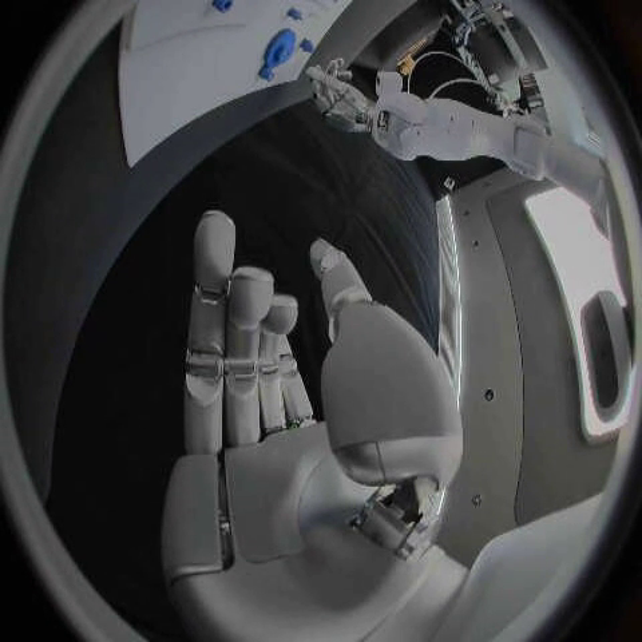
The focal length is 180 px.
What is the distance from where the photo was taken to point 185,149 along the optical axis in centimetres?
18.0
